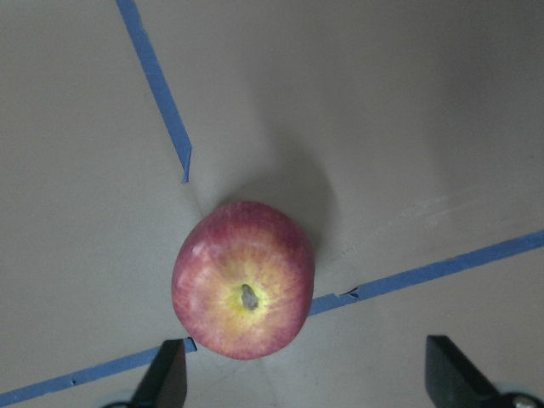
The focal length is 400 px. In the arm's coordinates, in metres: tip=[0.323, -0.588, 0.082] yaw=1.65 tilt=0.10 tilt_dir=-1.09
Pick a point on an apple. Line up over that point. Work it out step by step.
Apple: at (242, 276)
Where the gripper would land: (304, 316)
Offset right in the picture ≈ -0.028 m
Offset up in the picture ≈ 0.021 m
Picture right, in the arm's axes = (cos(yaw), sin(yaw)) = (cos(1.65), sin(1.65)) = (-0.079, 0.997)
Picture up, in the arm's axes = (-sin(yaw), cos(yaw)) = (-0.997, -0.079)
Move = offset right × picture right + offset up × picture up = -0.028 × (-0.079, 0.997) + 0.021 × (-0.997, -0.079) = (-0.019, -0.030) m
Target = tip + move = (0.323, -0.588) + (-0.019, -0.030) = (0.304, -0.618) m
Length of the move = √((-0.019)² + (-0.030)²) = 0.036 m
Lined up before the move (within 0.02 m)? 0.036 ≥ 0.02, so no
